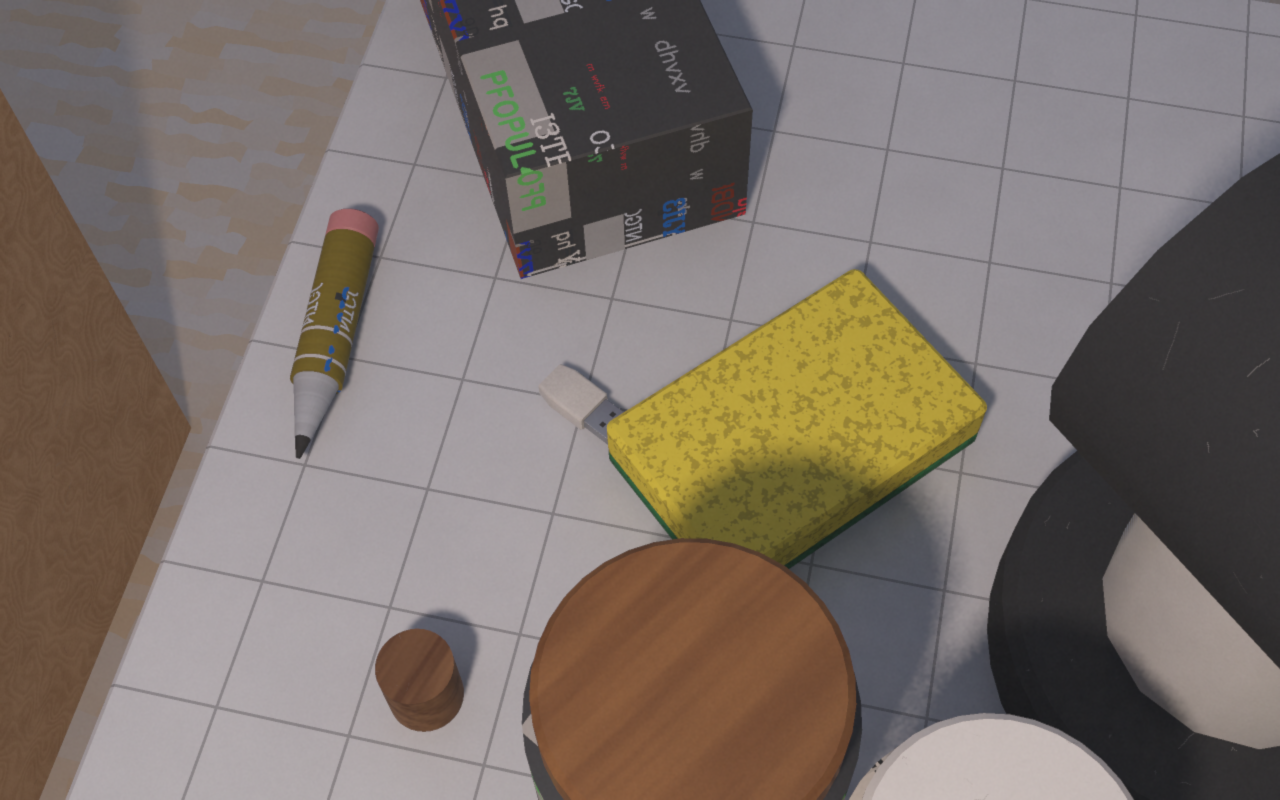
distance from camera to the spot at pixel (1055, 787) (m): 0.356
depth reading for the cylinder near (419, 679) (m): 0.485
the sponge near (797, 426) camera depth (m): 0.530
